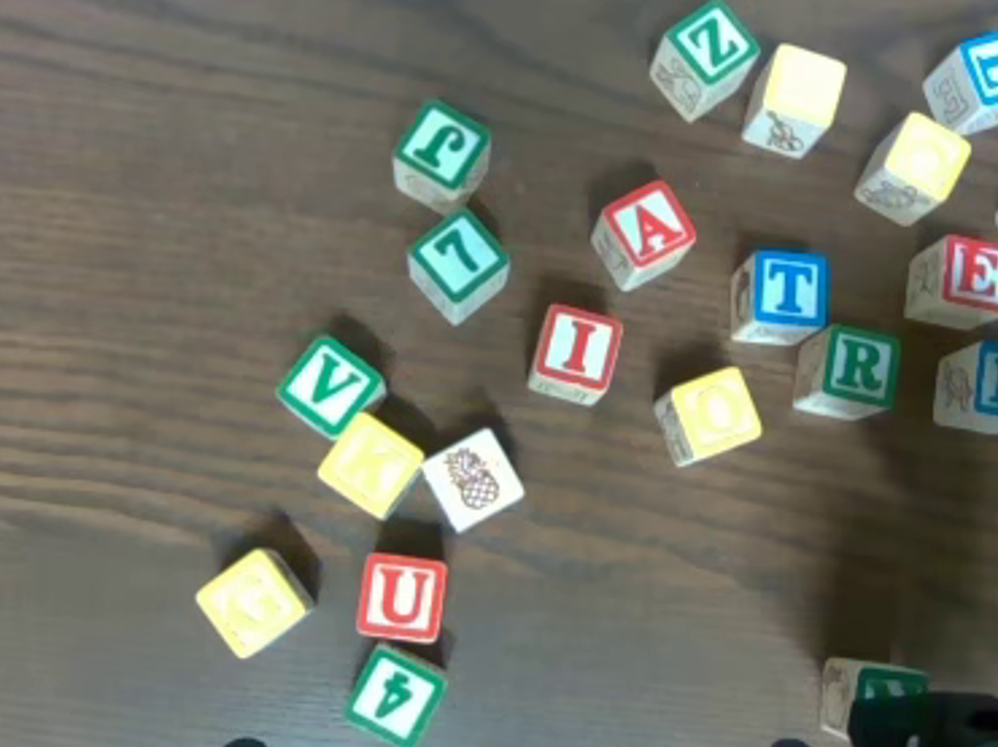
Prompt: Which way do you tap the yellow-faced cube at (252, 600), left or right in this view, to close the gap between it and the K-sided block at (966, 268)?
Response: Right.

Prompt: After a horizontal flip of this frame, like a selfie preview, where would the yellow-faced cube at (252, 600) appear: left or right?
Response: Right.

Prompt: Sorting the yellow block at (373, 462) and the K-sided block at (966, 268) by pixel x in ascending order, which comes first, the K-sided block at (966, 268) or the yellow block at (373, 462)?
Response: The yellow block.

